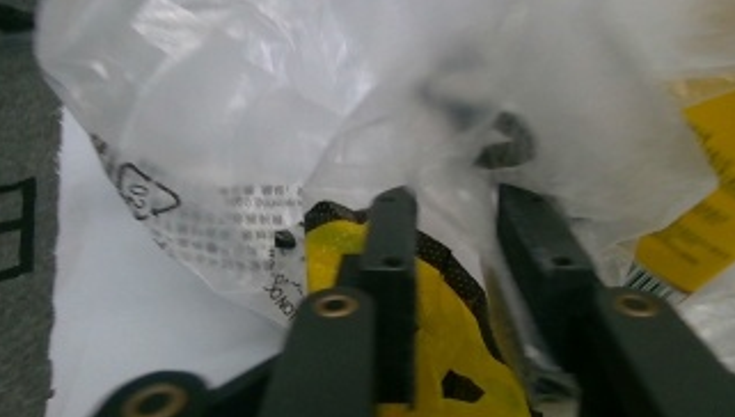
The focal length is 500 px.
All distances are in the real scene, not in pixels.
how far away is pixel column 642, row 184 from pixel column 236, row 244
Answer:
10.1 centimetres
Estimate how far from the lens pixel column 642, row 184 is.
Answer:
8.6 centimetres
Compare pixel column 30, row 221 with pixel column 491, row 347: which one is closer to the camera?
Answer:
pixel column 491, row 347
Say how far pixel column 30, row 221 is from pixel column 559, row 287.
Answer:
100.9 centimetres
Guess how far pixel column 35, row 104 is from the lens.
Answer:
102.7 centimetres
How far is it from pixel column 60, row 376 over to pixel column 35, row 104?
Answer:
108.2 centimetres
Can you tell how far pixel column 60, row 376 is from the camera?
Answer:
14.3 centimetres
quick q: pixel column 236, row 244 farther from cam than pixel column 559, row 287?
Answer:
yes
